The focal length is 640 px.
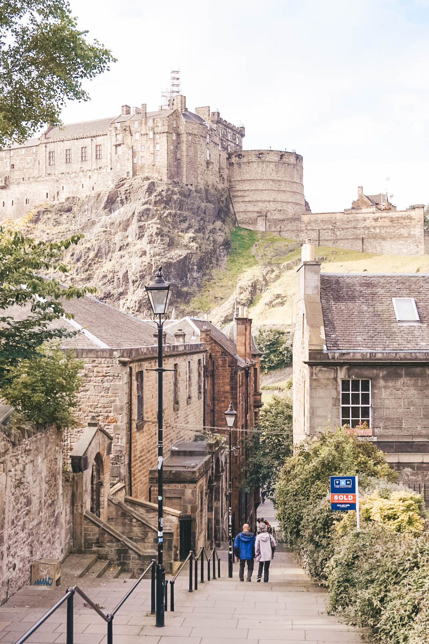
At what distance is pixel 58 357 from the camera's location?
12.9 meters

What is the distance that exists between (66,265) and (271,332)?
6609 centimetres

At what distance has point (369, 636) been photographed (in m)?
7.55

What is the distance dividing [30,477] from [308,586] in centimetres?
598

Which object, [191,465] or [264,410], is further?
[264,410]

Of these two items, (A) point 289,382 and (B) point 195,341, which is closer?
(B) point 195,341

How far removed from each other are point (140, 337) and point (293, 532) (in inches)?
381

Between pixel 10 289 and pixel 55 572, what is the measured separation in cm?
516

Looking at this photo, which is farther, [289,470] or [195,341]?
[195,341]

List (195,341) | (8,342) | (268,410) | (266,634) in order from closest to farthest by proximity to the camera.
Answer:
1. (266,634)
2. (8,342)
3. (195,341)
4. (268,410)

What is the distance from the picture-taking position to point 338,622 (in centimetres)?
908

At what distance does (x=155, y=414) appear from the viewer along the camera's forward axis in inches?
813

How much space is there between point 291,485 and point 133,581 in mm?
4340

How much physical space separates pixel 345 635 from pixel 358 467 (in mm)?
7252

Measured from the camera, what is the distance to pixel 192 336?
32973 mm

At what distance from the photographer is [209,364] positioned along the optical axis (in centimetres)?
3264

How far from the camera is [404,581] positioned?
6.74 metres

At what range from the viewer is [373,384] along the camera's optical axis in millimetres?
19131

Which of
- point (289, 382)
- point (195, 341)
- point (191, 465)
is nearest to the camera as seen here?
point (191, 465)

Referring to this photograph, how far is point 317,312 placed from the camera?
64.7 feet

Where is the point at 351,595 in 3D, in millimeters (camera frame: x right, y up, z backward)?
(1800, -3582, -8395)

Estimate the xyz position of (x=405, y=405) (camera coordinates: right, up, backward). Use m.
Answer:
(5.70, -2.48, -19.07)

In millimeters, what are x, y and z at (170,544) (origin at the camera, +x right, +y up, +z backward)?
(-1140, -5760, -16600)
